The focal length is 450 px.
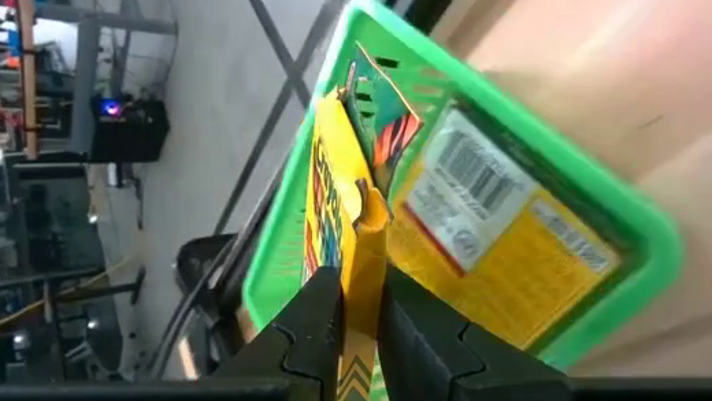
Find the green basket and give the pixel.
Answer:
(640, 248)

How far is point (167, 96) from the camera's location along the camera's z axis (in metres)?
3.046

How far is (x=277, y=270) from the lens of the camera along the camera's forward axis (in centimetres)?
20.9

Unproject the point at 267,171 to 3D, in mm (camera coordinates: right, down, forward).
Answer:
(-414, -133, 2061)

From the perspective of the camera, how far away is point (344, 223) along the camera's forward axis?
99 millimetres

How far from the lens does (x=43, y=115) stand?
2.935 m

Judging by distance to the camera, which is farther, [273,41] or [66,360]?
[66,360]

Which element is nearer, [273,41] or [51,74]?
[273,41]

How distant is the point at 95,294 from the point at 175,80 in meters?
2.346

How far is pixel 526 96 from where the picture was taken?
160 mm

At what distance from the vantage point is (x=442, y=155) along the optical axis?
0.527 feet

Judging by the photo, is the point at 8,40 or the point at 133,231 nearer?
the point at 8,40

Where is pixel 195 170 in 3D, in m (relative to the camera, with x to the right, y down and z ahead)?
(-1.027, -0.192, 2.778)

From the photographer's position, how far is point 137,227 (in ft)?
12.889

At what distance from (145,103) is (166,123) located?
19.8 centimetres

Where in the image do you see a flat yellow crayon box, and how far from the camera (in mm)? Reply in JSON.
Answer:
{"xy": [351, 267], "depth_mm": 91}

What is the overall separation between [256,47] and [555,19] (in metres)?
2.063

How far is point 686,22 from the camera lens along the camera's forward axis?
0.410ft

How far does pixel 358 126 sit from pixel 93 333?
464.9cm
